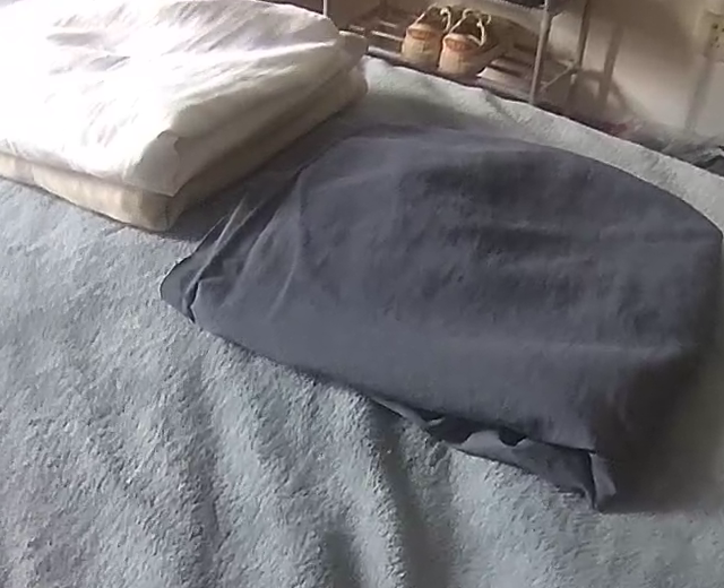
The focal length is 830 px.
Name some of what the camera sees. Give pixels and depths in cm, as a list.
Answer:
- folded dark grey garment (468,282): 42.5 cm

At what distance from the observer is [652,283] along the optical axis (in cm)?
44.3

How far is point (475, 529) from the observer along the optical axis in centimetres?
34.0

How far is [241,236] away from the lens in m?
0.450

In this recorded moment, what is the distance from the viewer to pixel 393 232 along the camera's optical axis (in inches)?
17.54

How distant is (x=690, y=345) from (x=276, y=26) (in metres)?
0.355

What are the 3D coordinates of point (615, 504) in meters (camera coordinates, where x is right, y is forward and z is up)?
(0.109, 0.344, -0.090)

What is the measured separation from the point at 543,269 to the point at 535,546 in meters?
0.162

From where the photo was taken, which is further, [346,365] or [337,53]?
[337,53]

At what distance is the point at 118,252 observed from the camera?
1.591 ft

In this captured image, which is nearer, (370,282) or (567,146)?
(370,282)

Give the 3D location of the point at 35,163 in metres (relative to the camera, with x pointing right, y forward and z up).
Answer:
(-0.207, 0.507, 0.089)

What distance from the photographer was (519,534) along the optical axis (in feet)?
1.093

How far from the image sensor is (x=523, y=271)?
17.04 inches

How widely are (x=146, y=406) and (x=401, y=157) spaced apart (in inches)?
8.31

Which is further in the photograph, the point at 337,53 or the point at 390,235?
the point at 337,53

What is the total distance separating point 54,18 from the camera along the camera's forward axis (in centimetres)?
58.5

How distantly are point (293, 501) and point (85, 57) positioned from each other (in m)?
0.358
